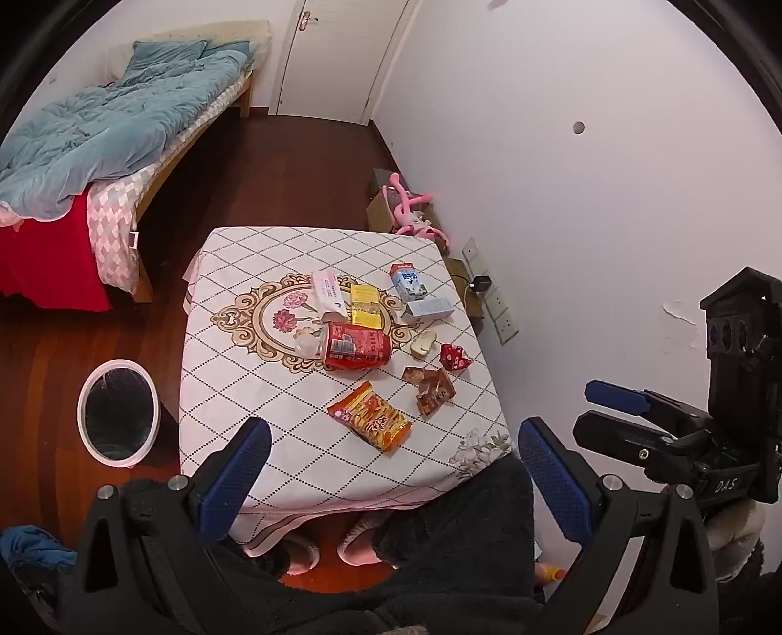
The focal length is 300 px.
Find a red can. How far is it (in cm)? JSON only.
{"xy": [355, 346], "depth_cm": 45.5}
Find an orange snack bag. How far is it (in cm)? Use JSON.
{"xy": [370, 415], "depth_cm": 43.9}
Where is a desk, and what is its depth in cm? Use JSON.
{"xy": [273, 391], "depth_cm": 42.6}
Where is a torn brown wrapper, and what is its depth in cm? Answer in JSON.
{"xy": [432, 391], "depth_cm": 50.3}
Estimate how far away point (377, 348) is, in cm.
46.5
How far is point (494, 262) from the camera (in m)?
1.009
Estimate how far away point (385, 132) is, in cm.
196.0
